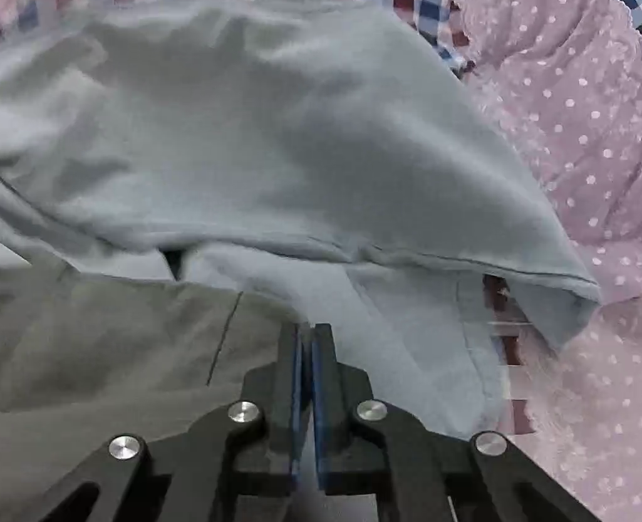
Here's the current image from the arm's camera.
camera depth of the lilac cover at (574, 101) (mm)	296
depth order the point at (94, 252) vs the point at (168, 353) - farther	point at (94, 252)
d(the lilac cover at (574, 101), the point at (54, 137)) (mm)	458
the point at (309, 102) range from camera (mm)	258
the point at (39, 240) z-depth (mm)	208
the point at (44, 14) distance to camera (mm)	272
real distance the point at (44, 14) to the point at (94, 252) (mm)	310
